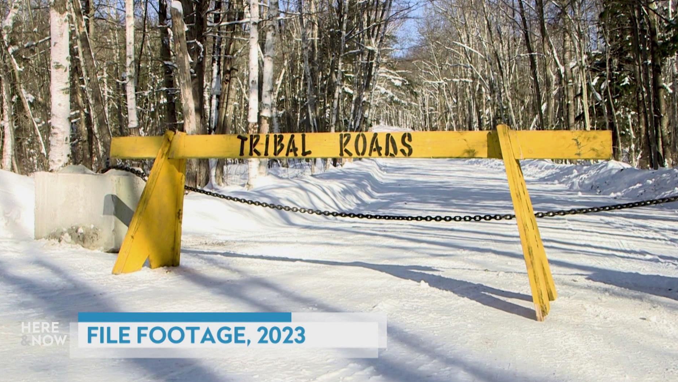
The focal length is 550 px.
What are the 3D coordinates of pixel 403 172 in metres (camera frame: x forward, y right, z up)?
(27.92, 3.28, 0.94)

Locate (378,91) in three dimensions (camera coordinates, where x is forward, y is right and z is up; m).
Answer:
(50.86, 3.63, 9.29)

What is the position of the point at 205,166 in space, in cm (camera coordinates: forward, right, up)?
(1388, -340, 63)

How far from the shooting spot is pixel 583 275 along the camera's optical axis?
191 inches

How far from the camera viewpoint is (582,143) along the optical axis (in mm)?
3747

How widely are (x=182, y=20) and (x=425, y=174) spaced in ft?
50.7

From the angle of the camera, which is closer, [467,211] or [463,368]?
[463,368]

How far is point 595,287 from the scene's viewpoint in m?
4.34

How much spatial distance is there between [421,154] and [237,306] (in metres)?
1.73

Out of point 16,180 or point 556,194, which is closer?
point 16,180

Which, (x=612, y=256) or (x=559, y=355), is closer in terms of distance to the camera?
(x=559, y=355)

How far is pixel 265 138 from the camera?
14.8ft

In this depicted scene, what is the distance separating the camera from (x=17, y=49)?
74.3ft

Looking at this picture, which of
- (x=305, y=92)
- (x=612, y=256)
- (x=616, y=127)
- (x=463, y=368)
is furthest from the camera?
(x=305, y=92)

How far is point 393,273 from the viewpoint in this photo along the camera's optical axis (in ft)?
15.8

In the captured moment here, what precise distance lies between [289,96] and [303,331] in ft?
112

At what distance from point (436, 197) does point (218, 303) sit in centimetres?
1076

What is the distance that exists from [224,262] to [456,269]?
2.22m

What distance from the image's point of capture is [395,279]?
454 centimetres

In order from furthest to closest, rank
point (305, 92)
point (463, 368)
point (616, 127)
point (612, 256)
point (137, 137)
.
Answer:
point (305, 92), point (616, 127), point (612, 256), point (137, 137), point (463, 368)

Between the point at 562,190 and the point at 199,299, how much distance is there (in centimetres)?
1474

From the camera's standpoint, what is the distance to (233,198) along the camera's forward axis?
5.13m

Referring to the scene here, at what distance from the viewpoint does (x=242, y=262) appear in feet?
17.4
